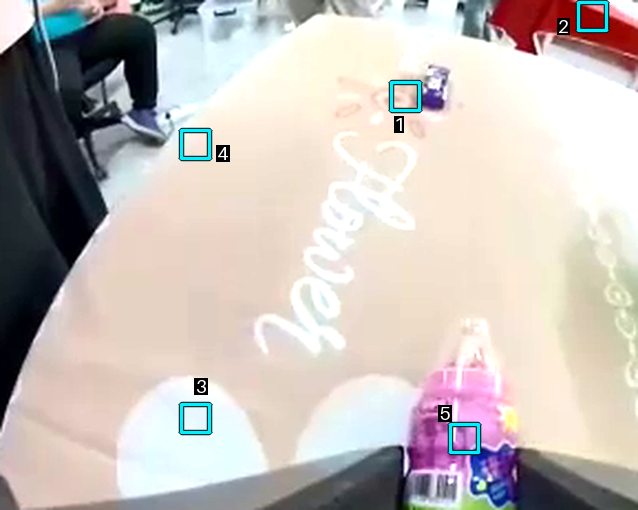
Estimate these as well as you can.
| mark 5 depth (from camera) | 3.3 in |
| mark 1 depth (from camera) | 11.2 in |
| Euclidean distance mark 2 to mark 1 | 52.7 in |
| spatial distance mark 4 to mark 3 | 7.4 in |
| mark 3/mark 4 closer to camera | mark 3 |
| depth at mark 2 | 33.9 in |
